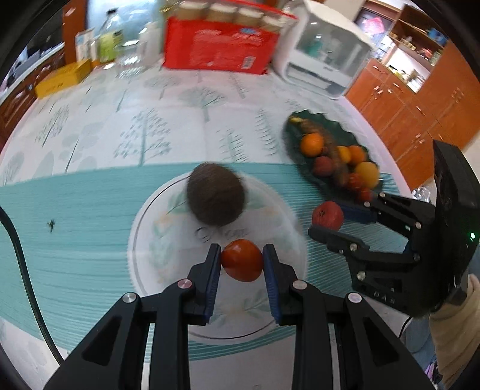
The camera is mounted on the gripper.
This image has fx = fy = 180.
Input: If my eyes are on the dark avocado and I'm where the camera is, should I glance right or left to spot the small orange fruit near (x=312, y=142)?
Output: right
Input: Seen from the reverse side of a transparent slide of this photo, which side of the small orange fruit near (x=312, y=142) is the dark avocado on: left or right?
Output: right
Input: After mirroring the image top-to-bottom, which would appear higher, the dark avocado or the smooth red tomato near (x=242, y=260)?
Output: the smooth red tomato
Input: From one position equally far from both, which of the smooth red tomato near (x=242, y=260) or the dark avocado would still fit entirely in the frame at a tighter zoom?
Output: the smooth red tomato
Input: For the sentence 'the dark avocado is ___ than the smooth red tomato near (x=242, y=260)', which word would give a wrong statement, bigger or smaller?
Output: smaller
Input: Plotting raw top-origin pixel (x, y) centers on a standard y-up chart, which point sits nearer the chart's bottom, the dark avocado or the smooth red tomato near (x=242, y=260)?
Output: the dark avocado
